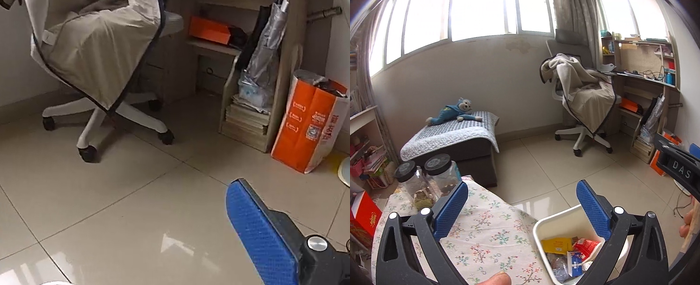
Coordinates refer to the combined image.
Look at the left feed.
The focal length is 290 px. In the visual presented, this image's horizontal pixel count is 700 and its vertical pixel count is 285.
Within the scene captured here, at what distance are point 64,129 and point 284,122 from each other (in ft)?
2.997

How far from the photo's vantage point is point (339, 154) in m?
1.159

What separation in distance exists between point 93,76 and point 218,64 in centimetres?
96.1

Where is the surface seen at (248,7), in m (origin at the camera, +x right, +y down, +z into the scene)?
(0.367, -0.600, 1.219)

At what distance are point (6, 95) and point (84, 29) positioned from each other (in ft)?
2.234

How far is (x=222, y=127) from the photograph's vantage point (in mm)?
1261

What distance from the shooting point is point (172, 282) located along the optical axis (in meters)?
0.657

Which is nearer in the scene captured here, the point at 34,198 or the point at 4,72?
the point at 34,198

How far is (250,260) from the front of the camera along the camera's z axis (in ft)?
2.358

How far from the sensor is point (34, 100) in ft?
4.244

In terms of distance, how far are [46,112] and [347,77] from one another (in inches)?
51.69

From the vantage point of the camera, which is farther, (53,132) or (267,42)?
(53,132)

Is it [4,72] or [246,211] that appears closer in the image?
[246,211]

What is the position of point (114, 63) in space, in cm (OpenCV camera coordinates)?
(-17.2, -22.9, 80.7)

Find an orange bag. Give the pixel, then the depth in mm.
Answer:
(310, 120), 964 mm

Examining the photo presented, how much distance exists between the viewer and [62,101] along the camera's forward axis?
1.402 m

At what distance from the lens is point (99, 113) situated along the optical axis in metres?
1.117

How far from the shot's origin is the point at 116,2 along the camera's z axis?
3.089 feet
